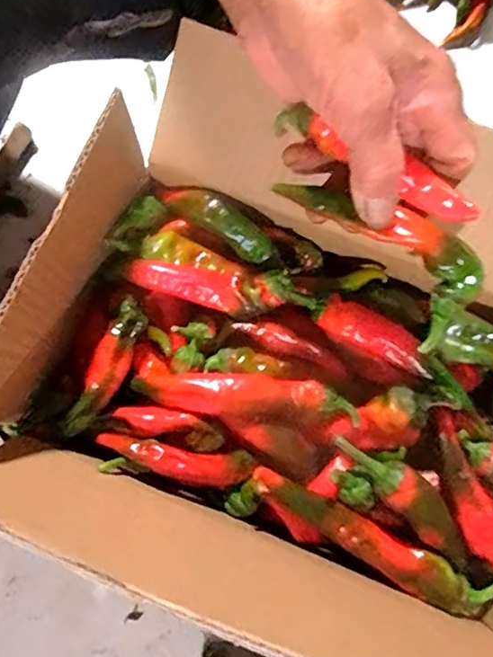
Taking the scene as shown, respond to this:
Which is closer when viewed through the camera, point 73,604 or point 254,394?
point 254,394

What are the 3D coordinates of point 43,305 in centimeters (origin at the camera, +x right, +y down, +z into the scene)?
(-12.7, -1.5, 35.0)

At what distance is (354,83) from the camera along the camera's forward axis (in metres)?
0.217

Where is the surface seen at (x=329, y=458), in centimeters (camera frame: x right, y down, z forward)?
(4.9, 7.7, 35.7)

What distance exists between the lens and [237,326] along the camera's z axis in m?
0.340

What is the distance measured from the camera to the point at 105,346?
0.314 meters

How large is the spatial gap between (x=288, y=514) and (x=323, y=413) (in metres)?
0.058

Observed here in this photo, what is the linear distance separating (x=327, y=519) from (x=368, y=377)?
0.084 m

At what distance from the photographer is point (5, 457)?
0.936 ft

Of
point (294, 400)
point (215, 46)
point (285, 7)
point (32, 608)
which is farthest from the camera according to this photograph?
point (32, 608)

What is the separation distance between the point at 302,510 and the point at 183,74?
252mm

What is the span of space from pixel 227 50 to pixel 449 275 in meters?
0.166

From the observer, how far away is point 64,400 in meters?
0.328

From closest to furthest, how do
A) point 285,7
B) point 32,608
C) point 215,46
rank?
1. point 285,7
2. point 215,46
3. point 32,608

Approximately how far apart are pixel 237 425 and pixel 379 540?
0.327ft

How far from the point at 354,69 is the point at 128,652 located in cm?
57.5

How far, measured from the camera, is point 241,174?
333mm

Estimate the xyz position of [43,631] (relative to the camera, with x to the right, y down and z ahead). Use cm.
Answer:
(-19.9, 29.5, 57.7)

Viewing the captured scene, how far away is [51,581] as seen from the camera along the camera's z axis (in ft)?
1.939

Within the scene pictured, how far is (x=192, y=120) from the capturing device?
32.4 cm

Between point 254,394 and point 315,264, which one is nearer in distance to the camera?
point 254,394

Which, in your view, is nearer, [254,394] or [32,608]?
[254,394]

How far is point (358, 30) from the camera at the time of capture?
216 millimetres
